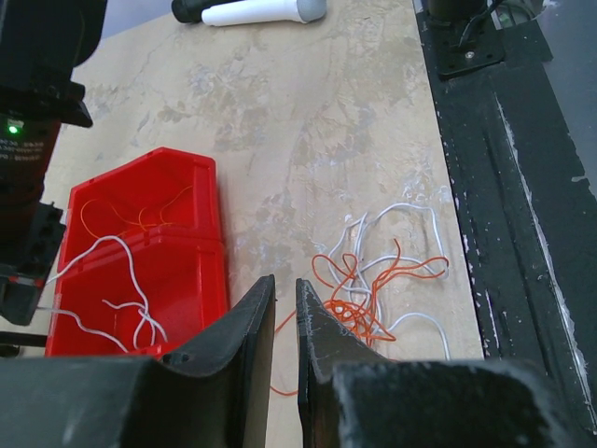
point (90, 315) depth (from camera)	410 mm
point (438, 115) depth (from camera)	407 mm
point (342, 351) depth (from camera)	77 mm
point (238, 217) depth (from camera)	446 mm
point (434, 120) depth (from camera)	408 mm
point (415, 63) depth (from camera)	452 mm
